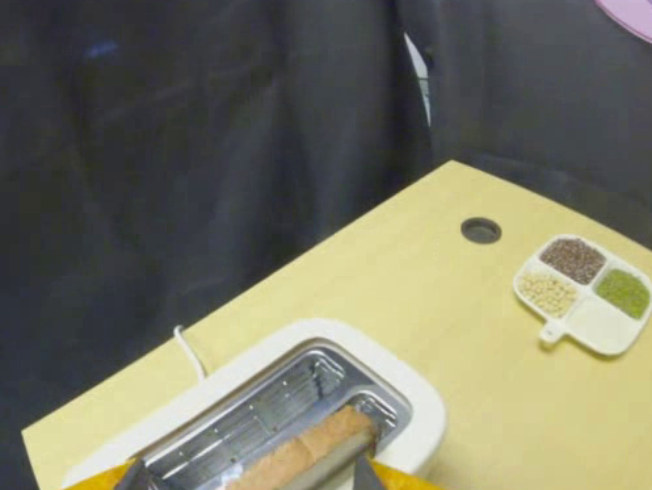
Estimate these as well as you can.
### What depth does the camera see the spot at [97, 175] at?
0.584 metres.

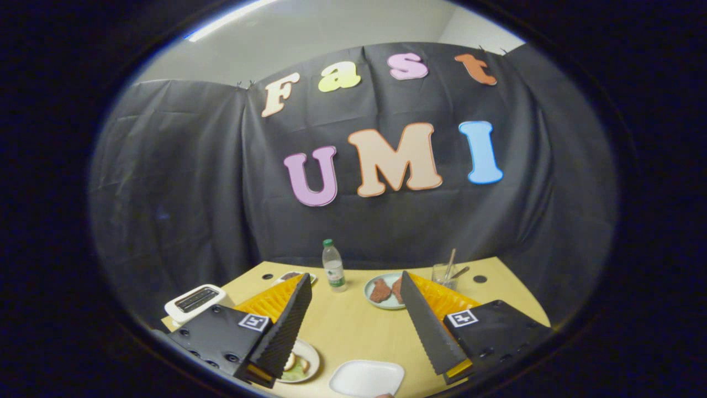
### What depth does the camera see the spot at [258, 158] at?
0.917 metres.

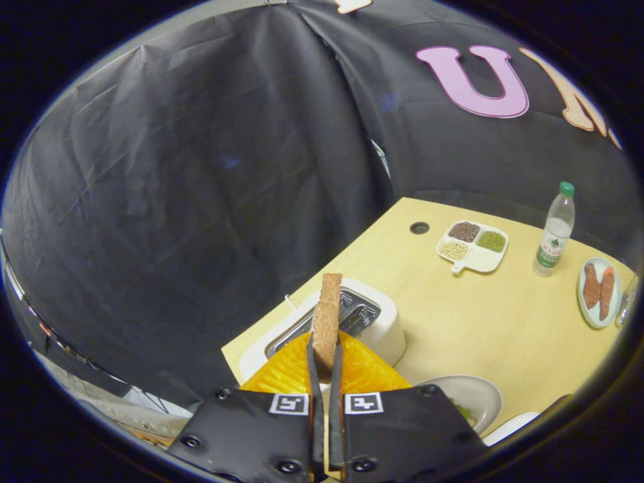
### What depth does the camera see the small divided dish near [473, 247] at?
0.410 metres.

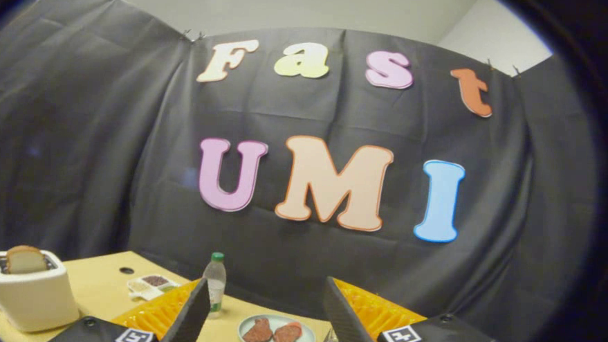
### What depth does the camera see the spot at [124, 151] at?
0.805 metres.

